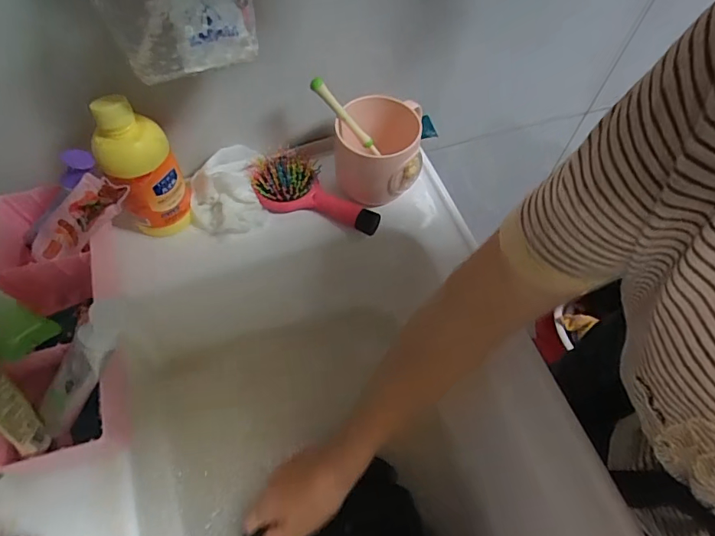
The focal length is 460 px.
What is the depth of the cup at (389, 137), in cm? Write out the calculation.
Endpoints: (376, 95), (376, 207)
Physical size ≈ 11.8 cm
Size in pixels = 207 − 95 = 112 px
Distance from the camera = focal length × physical size ÷ size in pixels = 460 × 11.8 ÷ 112 = 48.5 cm
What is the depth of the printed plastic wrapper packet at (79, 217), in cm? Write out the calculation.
Endpoints: (109, 180), (37, 261)
Physical size ≈ 9.3 cm
Size in pixels = √((109 − 37)² + (261 − 180)²) = 108 px
Distance from the camera = focal length × physical size ÷ size in pixels = 460 × 9.3 ÷ 108 = 39.6 cm
